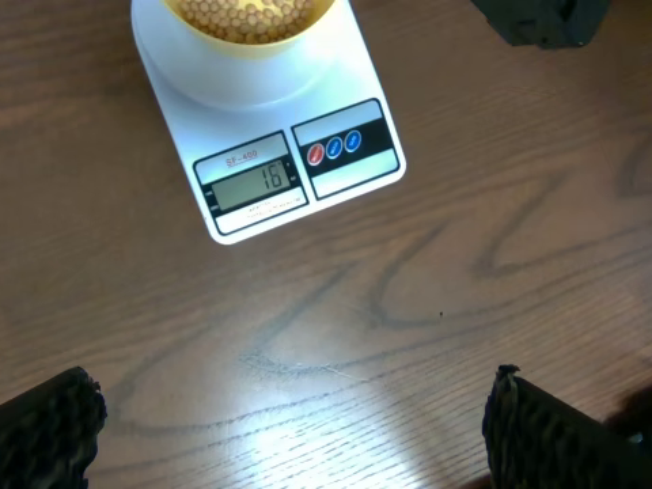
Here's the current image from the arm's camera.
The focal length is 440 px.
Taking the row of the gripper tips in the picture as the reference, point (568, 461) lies below it.
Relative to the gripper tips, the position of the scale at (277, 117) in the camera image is higher.
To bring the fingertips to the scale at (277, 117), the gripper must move 14 millimeters left, 17 millimeters up and 244 millimeters forward.
